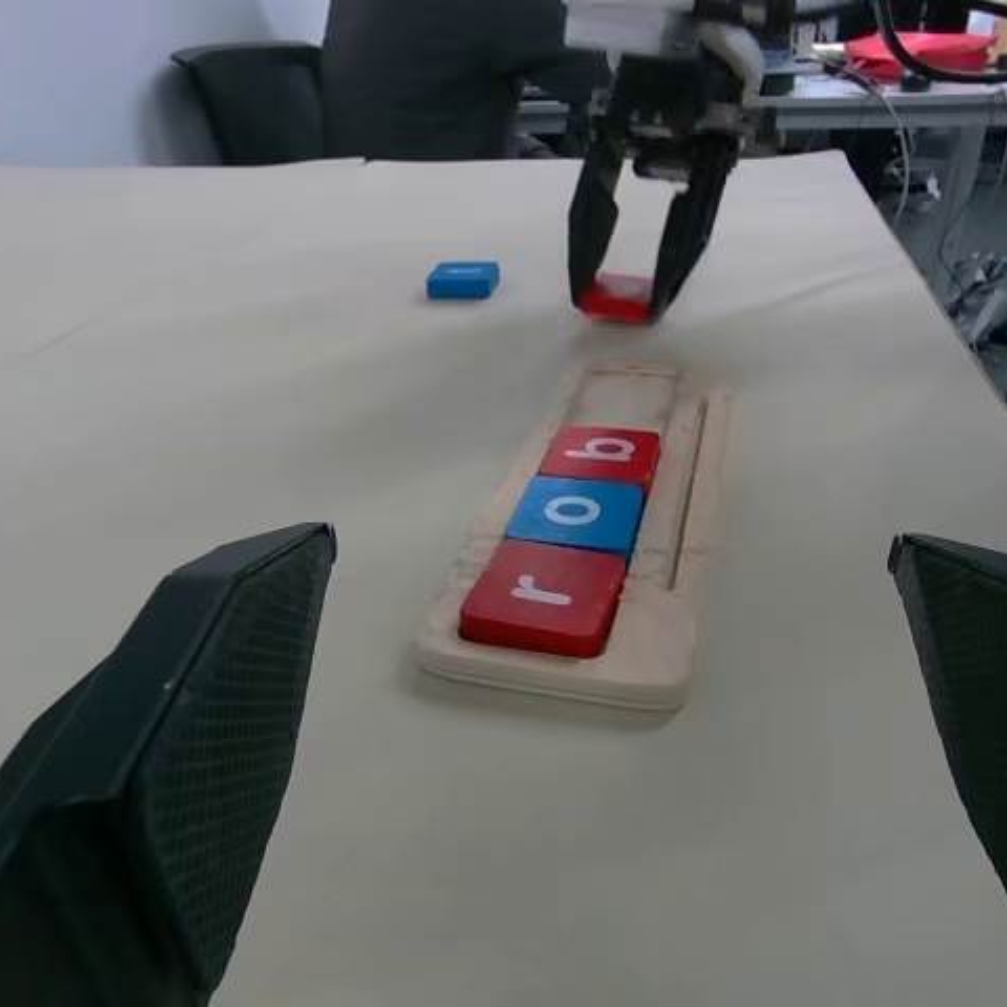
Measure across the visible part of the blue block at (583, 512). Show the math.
Physical size ≈ 3.3 cm
Edges: (520, 501), (638, 523)
Size in the image = √((638 − 520)² + (523 − 501)²) = 120 px
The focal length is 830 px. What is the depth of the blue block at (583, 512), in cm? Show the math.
Depth = focal length × physical size ÷ size in the image = 830 × 3.3 ÷ 120 = 22.8 cm
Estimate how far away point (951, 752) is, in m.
0.089
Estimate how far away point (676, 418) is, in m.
0.281
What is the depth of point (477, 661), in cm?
18.1
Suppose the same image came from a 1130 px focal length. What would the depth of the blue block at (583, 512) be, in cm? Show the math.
Depth = focal length × physical size ÷ size in the image = 1130 × 3.3 ÷ 120 = 31.1 cm
